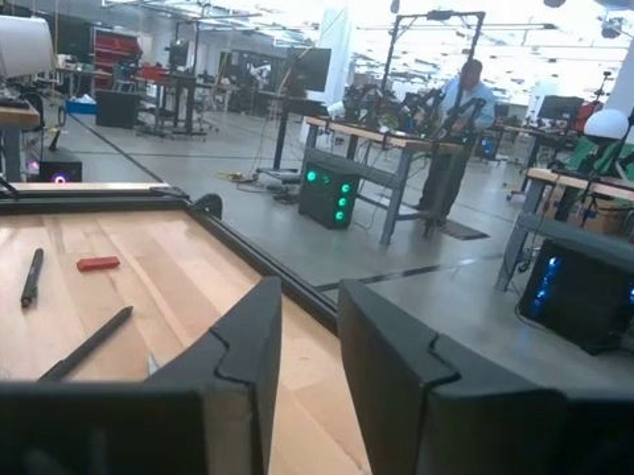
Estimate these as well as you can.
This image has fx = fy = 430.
* **lateral correction for the black pen located at (31, 285):** left
* **the black pen located at (31, 285) along-axis offset from the gripper tips:** 32.1 cm
